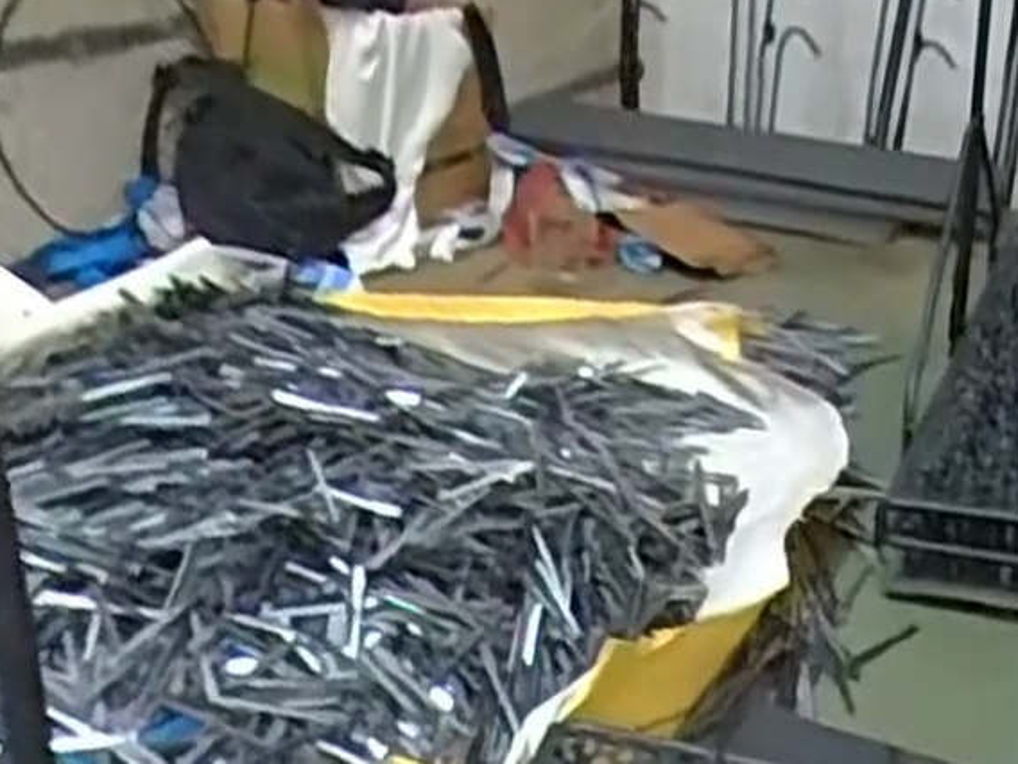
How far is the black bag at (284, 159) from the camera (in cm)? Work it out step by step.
Edges: (155, 71), (388, 211)
Actual size: about 28.4 cm
Size in pixels = sqrt((388 - 155)^2 + (211 - 71)^2) = 272 px
Focal length: about 1390 px
Depth = focal length * actual size / size in pixels = 1390 * 28.4 / 272 = 145.1 cm
